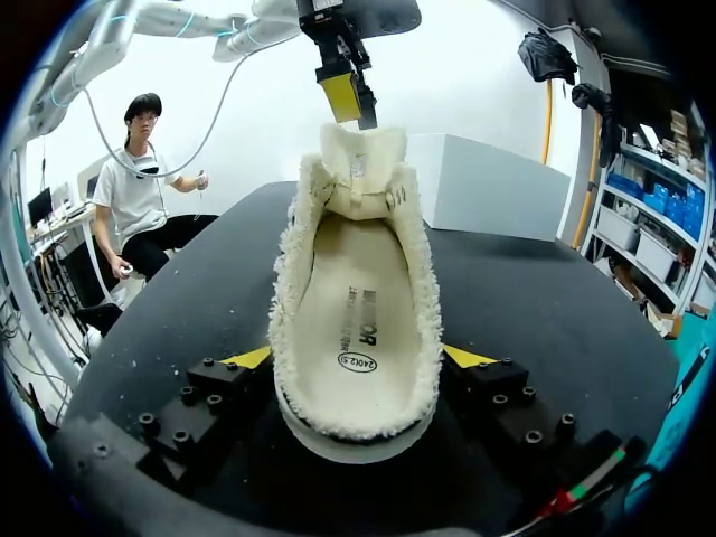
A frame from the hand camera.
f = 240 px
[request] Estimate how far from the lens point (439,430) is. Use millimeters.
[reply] 91 millimeters, roughly.
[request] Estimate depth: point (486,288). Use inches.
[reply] Approximately 8.0 inches.
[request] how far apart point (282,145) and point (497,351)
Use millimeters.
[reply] My estimate is 1367 millimeters.
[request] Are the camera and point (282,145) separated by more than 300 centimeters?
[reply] No
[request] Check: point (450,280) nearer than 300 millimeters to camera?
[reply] Yes
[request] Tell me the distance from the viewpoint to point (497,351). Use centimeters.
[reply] Somewhere near 13.5 centimeters.
